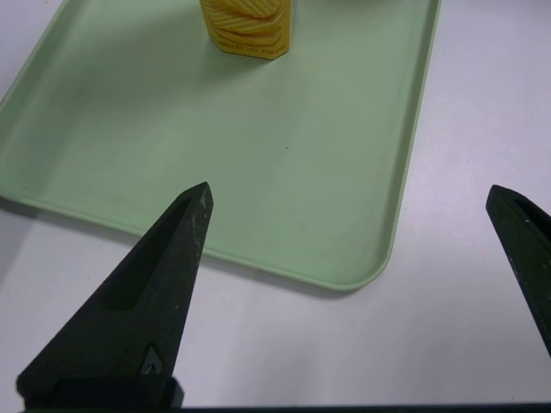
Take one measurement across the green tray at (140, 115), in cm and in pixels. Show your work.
Real size ≈ 27.5 cm
Edges: (20, 72), (409, 149)
Size in the image = √((409 - 20)² + (149 - 72)²) = 397 px
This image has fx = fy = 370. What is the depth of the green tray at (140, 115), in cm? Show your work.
Depth = focal length × real size / size in the image = 370 × 27.5 / 397 = 25.6 cm
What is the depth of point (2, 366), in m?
0.209
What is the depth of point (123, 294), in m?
0.077
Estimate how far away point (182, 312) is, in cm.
9.4
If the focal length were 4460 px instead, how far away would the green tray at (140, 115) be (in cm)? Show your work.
Depth = focal length × real size / size in the image = 4460 × 27.5 / 397 = 308.9 cm
